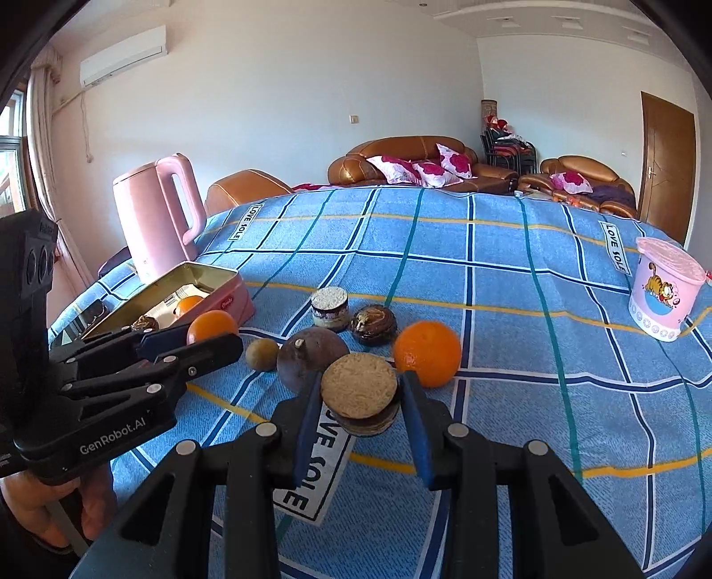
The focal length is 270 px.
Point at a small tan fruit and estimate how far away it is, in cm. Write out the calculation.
Location: (263, 354)
Endpoints: (258, 371), (264, 338)
Apparent span = sqrt((264 - 258)**2 + (371 - 338)**2) = 34 px
Physical span ~ 2.6 cm
Depth = focal length * physical span / apparent span = 270 * 2.6 / 34 = 20.6 cm
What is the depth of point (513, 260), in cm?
28.9
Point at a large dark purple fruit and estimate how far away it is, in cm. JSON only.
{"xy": [312, 359], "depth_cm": 16.0}
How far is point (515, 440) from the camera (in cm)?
13.0
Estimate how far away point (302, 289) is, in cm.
30.0
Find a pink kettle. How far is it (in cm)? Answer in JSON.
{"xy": [156, 218], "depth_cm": 36.4}
